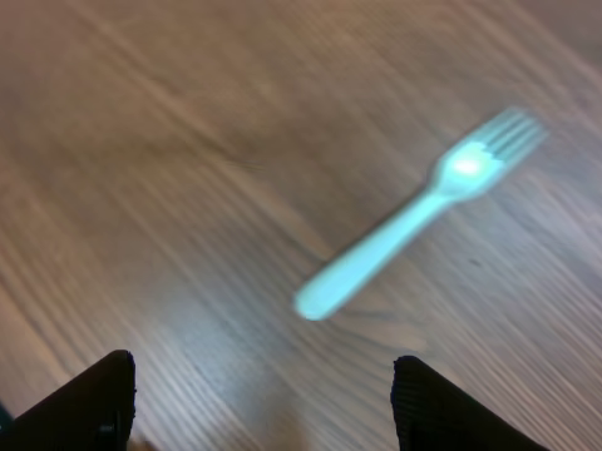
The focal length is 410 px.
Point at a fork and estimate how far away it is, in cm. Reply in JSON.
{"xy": [493, 149], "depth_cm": 21.7}
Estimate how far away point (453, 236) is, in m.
0.227
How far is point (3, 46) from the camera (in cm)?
29.1
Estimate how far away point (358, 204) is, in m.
0.238
